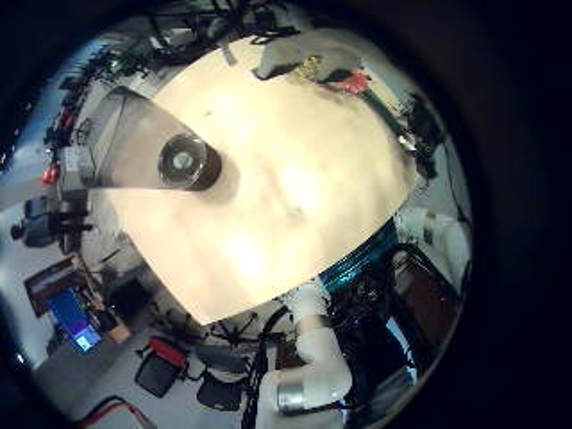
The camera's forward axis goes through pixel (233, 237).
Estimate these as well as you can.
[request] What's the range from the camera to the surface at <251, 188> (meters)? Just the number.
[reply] 0.294
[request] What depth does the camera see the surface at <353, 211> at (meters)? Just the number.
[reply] 0.247
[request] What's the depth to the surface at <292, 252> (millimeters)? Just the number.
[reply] 311
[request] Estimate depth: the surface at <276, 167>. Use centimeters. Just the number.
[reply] 26.8
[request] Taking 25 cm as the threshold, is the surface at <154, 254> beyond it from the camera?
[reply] yep
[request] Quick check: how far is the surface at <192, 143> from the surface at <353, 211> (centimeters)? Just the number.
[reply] 36.4
